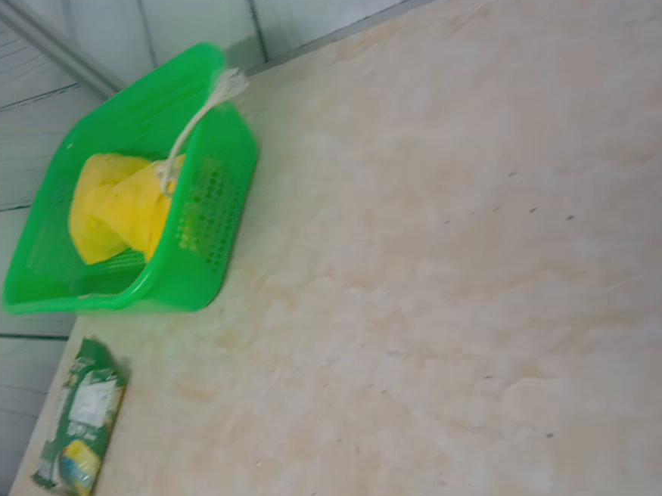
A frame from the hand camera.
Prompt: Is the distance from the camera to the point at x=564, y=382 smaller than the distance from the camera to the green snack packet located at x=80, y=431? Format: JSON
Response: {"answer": true}

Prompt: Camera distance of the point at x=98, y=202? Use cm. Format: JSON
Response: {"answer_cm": 54.3}

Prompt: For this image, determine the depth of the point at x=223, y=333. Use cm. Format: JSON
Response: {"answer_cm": 46.2}

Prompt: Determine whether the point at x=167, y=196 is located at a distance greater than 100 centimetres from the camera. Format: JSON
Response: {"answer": false}

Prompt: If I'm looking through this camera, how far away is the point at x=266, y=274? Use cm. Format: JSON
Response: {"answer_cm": 45.9}

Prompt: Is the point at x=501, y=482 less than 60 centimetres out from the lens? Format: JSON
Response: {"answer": true}

